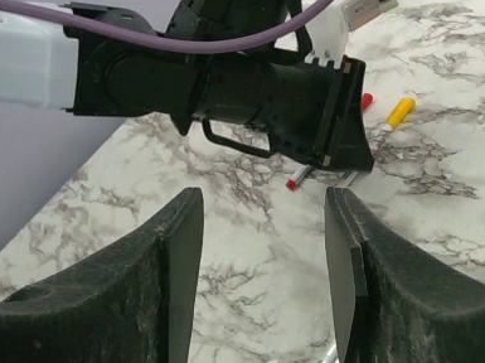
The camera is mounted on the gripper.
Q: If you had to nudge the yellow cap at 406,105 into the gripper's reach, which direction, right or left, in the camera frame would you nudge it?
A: left
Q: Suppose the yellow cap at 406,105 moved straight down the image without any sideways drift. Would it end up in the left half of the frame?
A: no
